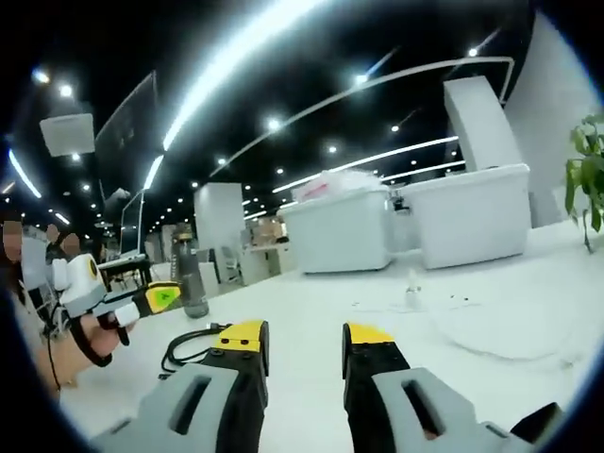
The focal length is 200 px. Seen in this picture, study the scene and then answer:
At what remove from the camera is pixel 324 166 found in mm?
5183

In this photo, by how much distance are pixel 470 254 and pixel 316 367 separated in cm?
48.2

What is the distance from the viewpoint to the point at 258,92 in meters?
2.37

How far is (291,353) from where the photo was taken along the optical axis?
251mm

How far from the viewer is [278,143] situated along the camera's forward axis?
405.0cm

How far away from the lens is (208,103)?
2.31 metres

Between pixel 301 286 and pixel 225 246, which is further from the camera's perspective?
pixel 225 246

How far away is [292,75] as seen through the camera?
6.984 ft

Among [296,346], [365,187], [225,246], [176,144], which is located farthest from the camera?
[225,246]

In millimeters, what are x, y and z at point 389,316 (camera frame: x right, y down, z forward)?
(138, 157, 308)

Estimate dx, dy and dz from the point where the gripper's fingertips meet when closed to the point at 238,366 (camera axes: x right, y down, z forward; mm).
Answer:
(-40, 0, -67)

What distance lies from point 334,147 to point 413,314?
458.2 centimetres

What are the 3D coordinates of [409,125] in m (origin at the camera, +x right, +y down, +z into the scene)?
(2.115, -2.186, 3.520)

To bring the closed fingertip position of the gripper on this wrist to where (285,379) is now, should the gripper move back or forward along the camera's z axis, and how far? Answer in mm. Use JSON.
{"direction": "forward", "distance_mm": 61}

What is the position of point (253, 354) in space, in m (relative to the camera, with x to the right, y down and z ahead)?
(-0.025, 0.055, 0.071)

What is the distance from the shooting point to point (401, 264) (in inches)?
25.43

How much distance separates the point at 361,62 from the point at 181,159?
3977 mm

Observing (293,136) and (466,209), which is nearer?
(466,209)

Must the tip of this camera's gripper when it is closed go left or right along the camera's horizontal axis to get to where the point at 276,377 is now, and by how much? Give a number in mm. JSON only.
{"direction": "left", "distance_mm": 55}

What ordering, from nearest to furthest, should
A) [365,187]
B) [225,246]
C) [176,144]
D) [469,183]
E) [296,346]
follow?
[296,346]
[469,183]
[365,187]
[176,144]
[225,246]

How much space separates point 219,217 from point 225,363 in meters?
5.16

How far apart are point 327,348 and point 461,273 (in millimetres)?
389

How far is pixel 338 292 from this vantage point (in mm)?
508

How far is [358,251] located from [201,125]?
11.446ft

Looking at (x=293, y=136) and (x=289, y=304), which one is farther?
(x=293, y=136)

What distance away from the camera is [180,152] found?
10.855ft

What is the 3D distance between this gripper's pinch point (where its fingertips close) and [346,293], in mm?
377
